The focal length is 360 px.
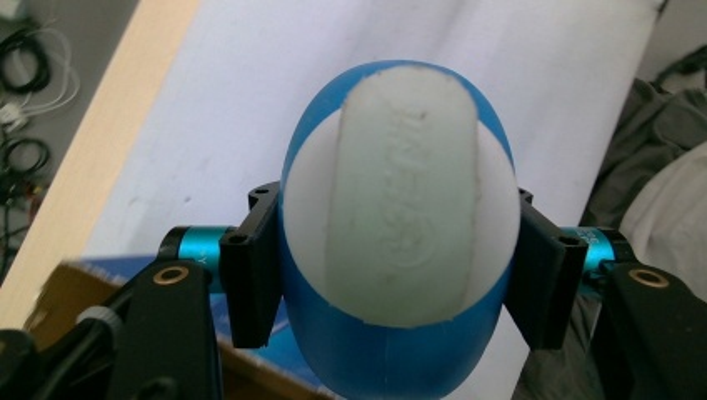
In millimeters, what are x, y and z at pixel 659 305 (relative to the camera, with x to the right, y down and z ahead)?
(51, 18, 60)

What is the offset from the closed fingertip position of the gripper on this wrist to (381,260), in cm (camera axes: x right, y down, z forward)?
(-0.5, 0.4, -4.8)

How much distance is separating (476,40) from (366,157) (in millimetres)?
416

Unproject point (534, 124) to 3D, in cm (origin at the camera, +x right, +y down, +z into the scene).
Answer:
(20.2, -8.5, 40.2)

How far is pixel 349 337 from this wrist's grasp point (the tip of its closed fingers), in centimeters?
4.2

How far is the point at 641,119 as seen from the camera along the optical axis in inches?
16.72

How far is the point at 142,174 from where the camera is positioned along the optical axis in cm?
42.6

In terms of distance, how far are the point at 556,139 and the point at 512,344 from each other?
8.99 inches

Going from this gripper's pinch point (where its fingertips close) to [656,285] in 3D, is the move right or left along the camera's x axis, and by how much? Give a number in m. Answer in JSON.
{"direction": "right", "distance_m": 0.045}

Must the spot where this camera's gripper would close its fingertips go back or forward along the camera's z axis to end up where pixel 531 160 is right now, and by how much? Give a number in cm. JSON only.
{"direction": "forward", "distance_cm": 28.6}

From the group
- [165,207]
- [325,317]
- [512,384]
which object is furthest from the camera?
[165,207]

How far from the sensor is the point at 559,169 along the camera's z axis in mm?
396

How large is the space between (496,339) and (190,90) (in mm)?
448

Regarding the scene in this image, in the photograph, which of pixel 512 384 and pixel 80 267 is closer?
pixel 80 267

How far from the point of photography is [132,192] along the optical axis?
1.393 feet

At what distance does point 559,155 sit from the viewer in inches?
15.66

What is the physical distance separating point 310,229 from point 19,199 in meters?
1.457

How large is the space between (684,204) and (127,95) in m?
0.663

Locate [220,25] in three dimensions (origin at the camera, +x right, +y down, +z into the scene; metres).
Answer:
(-0.161, -0.211, 0.436)

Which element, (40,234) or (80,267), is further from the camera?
(40,234)

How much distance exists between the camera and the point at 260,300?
80 millimetres

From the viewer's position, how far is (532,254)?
80mm

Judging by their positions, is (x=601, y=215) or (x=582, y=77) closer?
(x=582, y=77)

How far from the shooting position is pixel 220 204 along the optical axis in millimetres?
415

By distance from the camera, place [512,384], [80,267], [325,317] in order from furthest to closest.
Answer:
[512,384]
[80,267]
[325,317]

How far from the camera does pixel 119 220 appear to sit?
1.385 ft

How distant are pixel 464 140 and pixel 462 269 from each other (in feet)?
0.076
